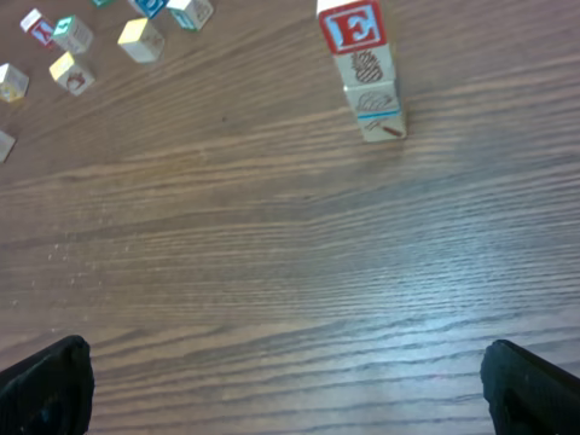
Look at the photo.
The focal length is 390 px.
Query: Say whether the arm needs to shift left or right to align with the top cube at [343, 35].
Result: right
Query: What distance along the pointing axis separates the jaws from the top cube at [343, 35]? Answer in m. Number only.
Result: 0.146
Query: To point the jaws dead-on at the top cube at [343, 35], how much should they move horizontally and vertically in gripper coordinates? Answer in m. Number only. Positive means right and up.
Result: 0.023, 0.072
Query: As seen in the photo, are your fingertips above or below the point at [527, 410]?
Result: above
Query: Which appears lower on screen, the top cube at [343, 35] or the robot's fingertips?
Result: the robot's fingertips
